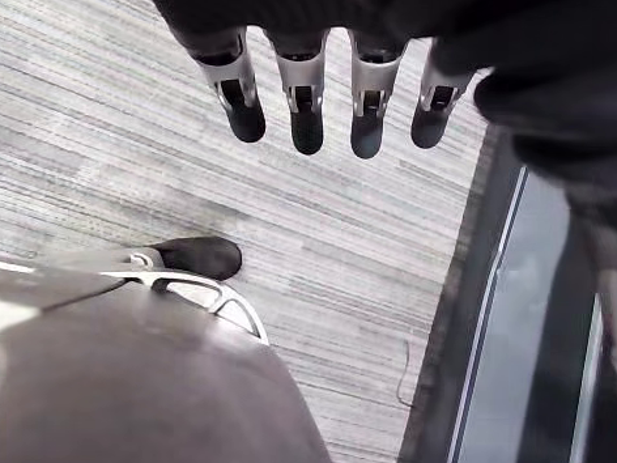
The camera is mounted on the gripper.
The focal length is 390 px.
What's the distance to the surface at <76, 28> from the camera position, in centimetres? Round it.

Roughly 55 centimetres

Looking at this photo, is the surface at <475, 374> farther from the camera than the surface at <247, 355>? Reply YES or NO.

YES

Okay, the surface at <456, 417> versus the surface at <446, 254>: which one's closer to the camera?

The surface at <456, 417>

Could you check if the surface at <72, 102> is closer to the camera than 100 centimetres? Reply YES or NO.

YES

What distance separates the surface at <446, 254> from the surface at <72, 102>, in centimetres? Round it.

Roughly 56 centimetres

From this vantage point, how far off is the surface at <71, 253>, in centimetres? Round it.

Roughly 53 centimetres

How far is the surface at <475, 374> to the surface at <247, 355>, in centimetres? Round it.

Roughly 41 centimetres

